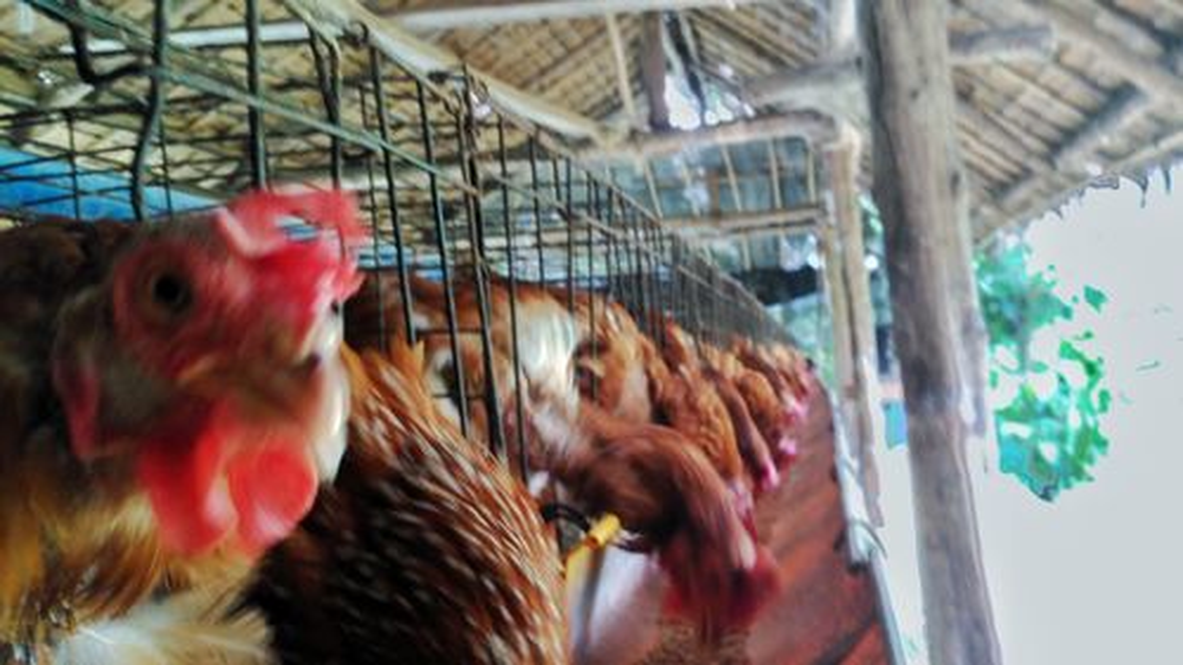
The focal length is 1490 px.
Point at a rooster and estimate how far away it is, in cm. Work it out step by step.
Location: (642, 483)
Opposite edges: (519, 294), (751, 616)
Span in the image = √((751 - 519)² + (616 - 294)²) = 397 px
Real span ≈ 23.0 cm
Depth = focal length × real span / span in the image = 1490 × 23.0 / 397 = 86.3 cm
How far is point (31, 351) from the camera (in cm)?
44.3
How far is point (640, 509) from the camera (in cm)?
85.7
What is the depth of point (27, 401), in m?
0.45
